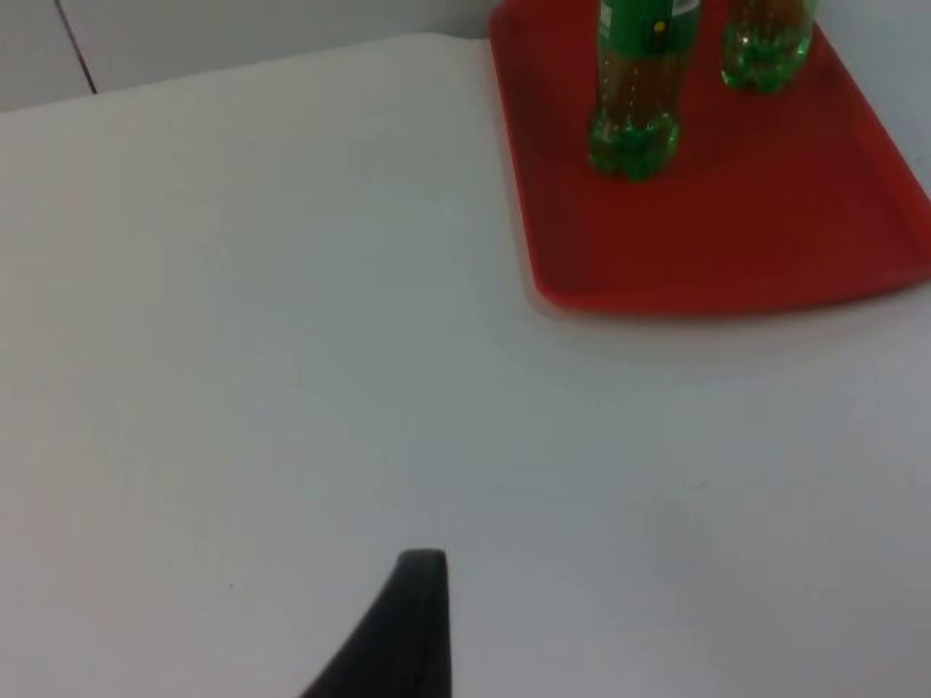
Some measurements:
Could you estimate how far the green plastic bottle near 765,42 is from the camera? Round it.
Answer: Around 65 cm.
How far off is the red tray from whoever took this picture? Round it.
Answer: Around 59 cm.
